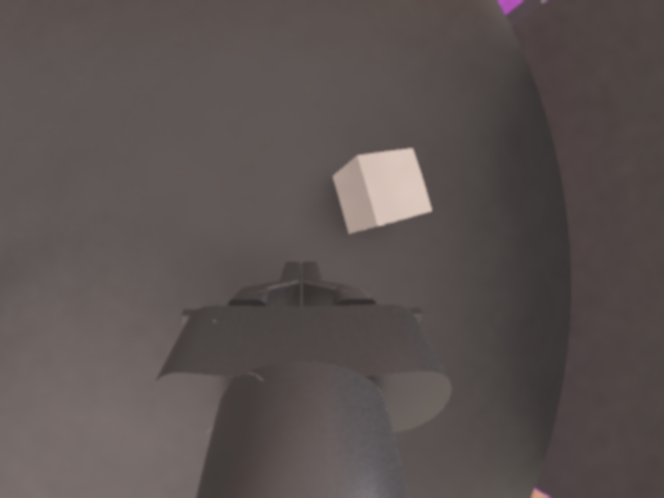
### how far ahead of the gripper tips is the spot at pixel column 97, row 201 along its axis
About 6.2 centimeters, forward only.

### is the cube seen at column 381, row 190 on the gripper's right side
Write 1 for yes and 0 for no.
1

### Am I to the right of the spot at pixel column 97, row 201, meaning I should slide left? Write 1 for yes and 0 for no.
1

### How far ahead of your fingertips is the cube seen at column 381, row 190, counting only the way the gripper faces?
About 6.5 centimeters, forward only.

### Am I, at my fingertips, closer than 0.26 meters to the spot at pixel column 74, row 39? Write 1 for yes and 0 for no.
0

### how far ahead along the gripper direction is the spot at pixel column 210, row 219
Approx. 7.7 centimeters.

